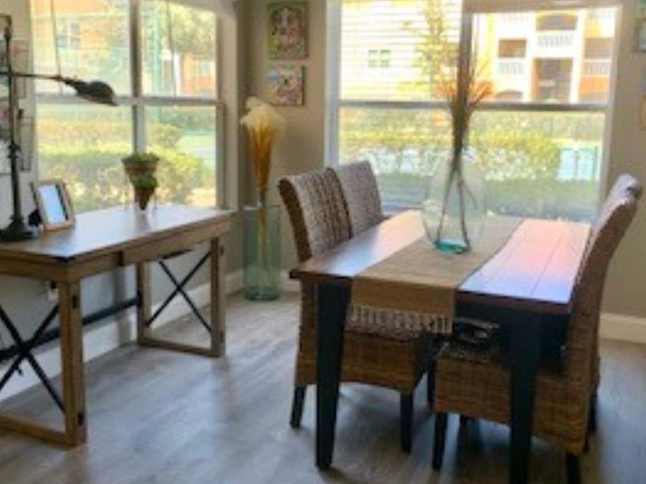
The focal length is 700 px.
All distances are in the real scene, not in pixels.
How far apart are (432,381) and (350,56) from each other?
246 cm

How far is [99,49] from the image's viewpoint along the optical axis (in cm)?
350

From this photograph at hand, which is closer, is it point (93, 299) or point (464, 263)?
point (464, 263)

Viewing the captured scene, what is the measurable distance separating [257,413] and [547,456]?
117 centimetres

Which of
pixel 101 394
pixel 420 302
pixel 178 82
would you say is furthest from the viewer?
pixel 178 82

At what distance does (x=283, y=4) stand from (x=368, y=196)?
1.79 m

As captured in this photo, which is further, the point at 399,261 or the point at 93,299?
the point at 93,299

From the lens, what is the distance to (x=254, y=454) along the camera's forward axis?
2.61 m

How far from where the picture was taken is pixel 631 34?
12.3 ft

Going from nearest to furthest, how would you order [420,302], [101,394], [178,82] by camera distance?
[420,302]
[101,394]
[178,82]

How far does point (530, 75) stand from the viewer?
4.08 meters

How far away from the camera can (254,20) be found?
4639 mm

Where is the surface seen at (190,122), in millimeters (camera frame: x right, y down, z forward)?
(-822, -738, 4295)

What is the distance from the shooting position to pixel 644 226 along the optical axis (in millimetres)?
3908

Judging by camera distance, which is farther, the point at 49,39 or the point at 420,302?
the point at 49,39

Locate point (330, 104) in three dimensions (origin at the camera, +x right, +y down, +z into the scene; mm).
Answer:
(49, -912, 4624)

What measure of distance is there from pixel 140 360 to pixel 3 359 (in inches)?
29.0

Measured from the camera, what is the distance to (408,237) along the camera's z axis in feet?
9.64

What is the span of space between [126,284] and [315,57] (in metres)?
1.92

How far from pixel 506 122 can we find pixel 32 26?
8.68 feet

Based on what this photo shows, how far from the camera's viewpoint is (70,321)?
2.55m

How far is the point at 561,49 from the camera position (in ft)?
13.1

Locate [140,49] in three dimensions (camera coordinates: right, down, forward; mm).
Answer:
(-985, -1040, 3753)
